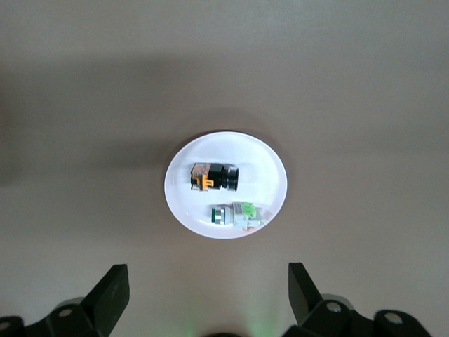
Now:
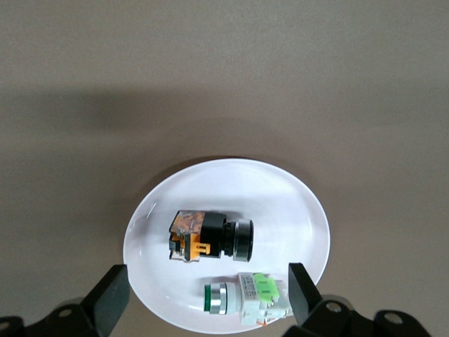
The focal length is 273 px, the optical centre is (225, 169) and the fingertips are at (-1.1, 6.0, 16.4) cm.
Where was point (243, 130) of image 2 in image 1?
[233, 114]
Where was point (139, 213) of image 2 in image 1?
[173, 164]
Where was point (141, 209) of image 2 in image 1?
[174, 161]
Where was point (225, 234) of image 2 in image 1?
[222, 175]
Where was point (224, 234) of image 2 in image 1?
[222, 175]
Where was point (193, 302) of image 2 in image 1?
[205, 219]
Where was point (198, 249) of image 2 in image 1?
[206, 183]
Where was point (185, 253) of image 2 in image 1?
[199, 185]
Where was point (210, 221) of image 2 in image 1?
[214, 168]
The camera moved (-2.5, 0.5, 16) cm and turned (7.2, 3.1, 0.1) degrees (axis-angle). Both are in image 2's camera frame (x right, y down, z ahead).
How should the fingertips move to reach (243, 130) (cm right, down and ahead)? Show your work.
In image 1: (233, 114)
Lens distortion: small
Without the rotation = (233, 114) rotated by (-7.2, -3.1, -0.1) degrees = (218, 149)
Parallax in x = 218 - 243 = -25 px
Pixels from centre = 218 - 225 = -7 px
Depth = (focal length · move right - pixels from centre · move ahead) / parallax = (273 · (-2.5) - (-7) · 16) / (-25) = (-682.5 - (-112)) / (-25) = -570.5 / (-25) = 22.8 cm
Right of the camera = (x - centre x) · depth / focal length = (243 - 225) · 22.8 / 273 = 1.5 cm
Down from the camera = (y - centre y) · depth / focal length = (130 - 169) · 22.8 / 273 = -3.3 cm
Offset = (right, down, depth) - fingertips = (1.5, -3.3, 22.8) - (-1.1, 6.0, 16.4) = (2.6, -9.3, 6.4) cm
Between the fingers? no
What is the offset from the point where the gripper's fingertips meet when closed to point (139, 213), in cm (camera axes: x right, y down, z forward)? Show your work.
In image 1: (173, 164)
Lens distortion: small
Without the rotation = (173, 164) rotated by (-7.2, -3.1, -0.1) degrees = (157, 199)
Parallax in x = 157 - 139 = 18 px
Pixels from centre = 157 - 225 = -68 px
Depth = (focal length · move right - pixels from centre · move ahead) / parallax = (273 · (-2.5) - (-68) · 16) / 18 = (-682.5 - (-1088)) / 18 = 405.5 / 18 = 22.5 cm
Right of the camera = (x - centre x) · depth / focal length = (139 - 225) · 22.5 / 273 = -7.1 cm
Down from the camera = (y - centre y) · depth / focal length = (213 - 169) · 22.5 / 273 = 3.6 cm
Offset = (right, down, depth) - fingertips = (-7.1, 3.6, 22.5) - (-1.1, 6.0, 16.4) = (-6.0, -2.4, 6.1) cm
Between the fingers? no
